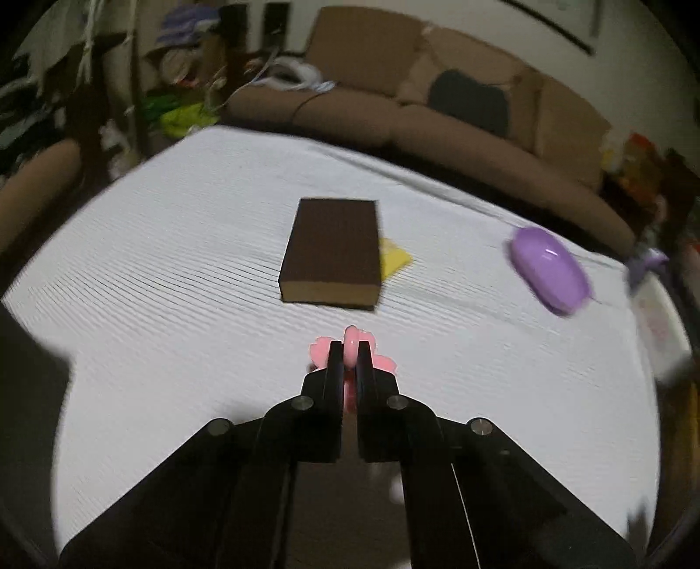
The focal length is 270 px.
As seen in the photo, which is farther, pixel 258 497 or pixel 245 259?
pixel 245 259

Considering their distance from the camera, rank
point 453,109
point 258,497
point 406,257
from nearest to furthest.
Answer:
point 258,497 < point 406,257 < point 453,109

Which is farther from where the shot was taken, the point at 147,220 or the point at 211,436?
the point at 147,220

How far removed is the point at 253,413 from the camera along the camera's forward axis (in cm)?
13.4

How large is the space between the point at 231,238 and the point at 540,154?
1.48 meters

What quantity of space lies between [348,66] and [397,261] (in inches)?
52.41

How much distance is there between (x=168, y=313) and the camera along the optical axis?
164mm

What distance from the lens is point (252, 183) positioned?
0.950ft

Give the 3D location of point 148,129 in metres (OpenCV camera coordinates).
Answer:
(-1.002, -0.772, 0.919)

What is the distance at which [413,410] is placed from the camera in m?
0.08

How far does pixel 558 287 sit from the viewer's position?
10.07 inches

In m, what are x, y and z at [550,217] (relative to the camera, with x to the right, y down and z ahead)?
(0.760, -0.241, 0.779)

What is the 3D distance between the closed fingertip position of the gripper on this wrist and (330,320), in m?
0.06

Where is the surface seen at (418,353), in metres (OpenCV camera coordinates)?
(0.050, 0.050, 0.181)

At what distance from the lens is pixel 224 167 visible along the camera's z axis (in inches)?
12.12

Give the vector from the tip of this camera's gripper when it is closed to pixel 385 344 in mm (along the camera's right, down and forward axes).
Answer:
(27, 8, 51)

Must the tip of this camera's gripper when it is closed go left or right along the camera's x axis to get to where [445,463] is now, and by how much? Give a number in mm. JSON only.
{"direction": "right", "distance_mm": 26}

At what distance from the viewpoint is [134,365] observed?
0.432ft

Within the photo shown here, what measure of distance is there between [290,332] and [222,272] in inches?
3.02

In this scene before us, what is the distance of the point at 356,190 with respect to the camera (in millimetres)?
312

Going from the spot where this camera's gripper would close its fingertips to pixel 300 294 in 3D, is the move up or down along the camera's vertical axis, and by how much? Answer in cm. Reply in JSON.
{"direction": "up", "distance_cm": 2.6}

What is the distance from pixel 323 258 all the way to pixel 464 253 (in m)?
0.16

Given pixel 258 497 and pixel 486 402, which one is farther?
pixel 486 402

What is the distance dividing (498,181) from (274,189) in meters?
0.78

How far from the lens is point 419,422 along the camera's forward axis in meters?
0.07

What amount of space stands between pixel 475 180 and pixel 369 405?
889 mm

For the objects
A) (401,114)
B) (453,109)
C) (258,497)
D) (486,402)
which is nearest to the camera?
(258,497)
